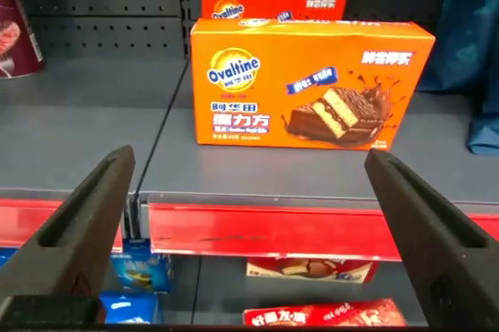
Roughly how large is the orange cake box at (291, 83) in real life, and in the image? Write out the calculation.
Physical size ≈ 18.0 cm
Edge pixels: (193, 80), (414, 87)
Size in pixels = √((414 - 193)² + (87 - 80)²) = 221 px
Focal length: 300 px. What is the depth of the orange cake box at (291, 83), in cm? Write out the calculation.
Depth = focal length × physical size / size in pixels = 300 × 18.0 / 221 = 24.4 cm
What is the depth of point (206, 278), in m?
0.63
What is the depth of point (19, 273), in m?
0.07
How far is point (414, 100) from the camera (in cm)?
36.0
